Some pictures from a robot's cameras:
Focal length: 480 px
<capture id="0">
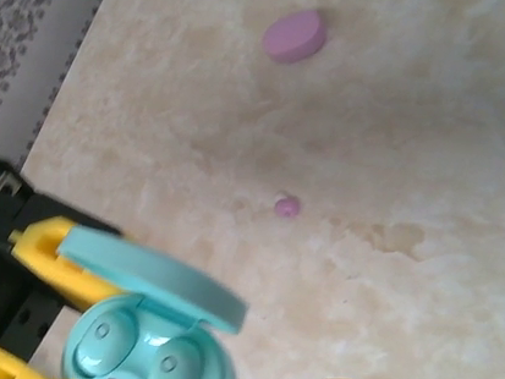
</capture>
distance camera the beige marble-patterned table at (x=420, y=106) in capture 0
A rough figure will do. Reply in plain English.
The scene depth at the beige marble-patterned table at (x=420, y=106) in capture 0 is 0.42 m.
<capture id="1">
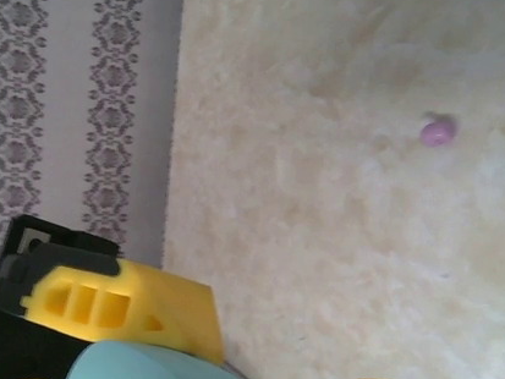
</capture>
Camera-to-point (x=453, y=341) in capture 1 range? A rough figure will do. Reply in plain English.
Point (x=453, y=341) in capture 1 sits 0.34 m from the camera.
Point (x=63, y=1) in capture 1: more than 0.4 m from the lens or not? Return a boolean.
true
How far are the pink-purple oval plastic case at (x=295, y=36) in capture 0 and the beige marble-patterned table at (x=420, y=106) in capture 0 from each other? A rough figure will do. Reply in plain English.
The real-world distance between the pink-purple oval plastic case at (x=295, y=36) in capture 0 and the beige marble-patterned table at (x=420, y=106) in capture 0 is approximately 0.14 m.
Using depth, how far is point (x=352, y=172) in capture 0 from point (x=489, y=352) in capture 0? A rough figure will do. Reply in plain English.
As the crow flies, point (x=352, y=172) in capture 0 to point (x=489, y=352) in capture 0 is 0.17 m.
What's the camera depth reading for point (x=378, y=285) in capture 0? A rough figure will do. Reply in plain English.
The scene depth at point (x=378, y=285) in capture 0 is 0.38 m.
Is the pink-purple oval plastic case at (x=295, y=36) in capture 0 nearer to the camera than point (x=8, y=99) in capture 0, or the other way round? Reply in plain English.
For point (x=8, y=99) in capture 0 versus the pink-purple oval plastic case at (x=295, y=36) in capture 0, closer to the camera is the pink-purple oval plastic case at (x=295, y=36) in capture 0.
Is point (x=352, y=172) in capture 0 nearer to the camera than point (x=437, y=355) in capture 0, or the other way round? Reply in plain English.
In the comparison between point (x=437, y=355) in capture 0 and point (x=352, y=172) in capture 0, the closer to the camera is point (x=437, y=355) in capture 0.
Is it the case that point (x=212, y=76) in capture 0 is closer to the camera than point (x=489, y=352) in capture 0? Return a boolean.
false
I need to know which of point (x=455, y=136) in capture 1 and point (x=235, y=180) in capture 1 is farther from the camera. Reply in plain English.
When point (x=455, y=136) in capture 1 and point (x=235, y=180) in capture 1 are compared by camera distance, the farther is point (x=235, y=180) in capture 1.
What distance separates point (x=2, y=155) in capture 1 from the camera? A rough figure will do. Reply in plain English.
Along the camera's viewing axis, point (x=2, y=155) in capture 1 is 0.62 m out.
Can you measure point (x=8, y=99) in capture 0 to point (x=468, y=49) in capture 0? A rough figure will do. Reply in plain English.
The vector from point (x=8, y=99) in capture 0 to point (x=468, y=49) in capture 0 has a length of 0.60 m.
